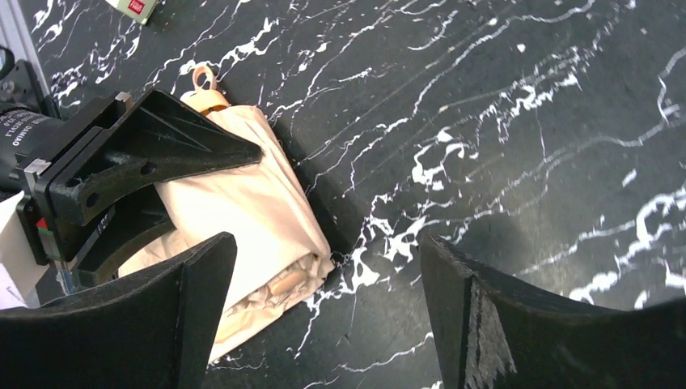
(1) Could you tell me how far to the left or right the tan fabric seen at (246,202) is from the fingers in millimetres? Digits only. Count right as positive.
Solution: -49
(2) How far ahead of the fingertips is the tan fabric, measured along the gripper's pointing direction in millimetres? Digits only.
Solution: 50
